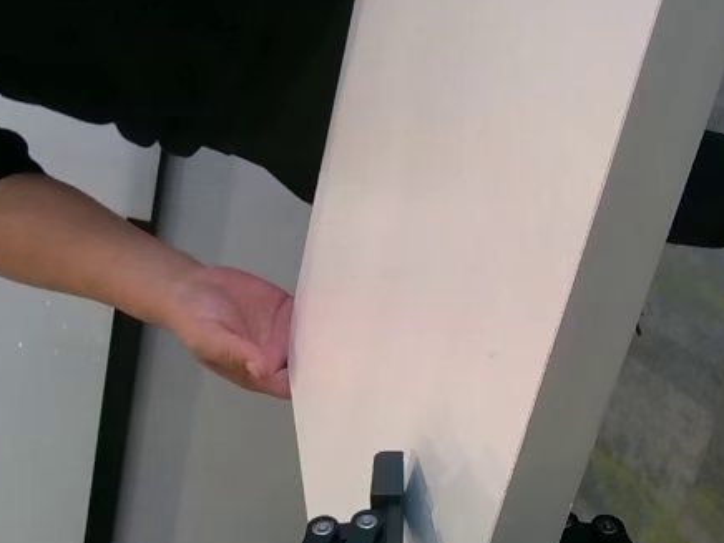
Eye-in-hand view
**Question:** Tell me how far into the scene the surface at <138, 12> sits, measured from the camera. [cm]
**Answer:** 54.1 cm.

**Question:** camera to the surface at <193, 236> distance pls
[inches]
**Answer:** 50.9 in.

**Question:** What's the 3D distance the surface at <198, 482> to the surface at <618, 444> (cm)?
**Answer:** 91.0 cm.

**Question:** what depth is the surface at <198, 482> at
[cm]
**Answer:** 141.7 cm.

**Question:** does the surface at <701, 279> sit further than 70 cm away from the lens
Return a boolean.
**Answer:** True

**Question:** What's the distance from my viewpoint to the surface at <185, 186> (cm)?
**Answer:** 126.9 cm.

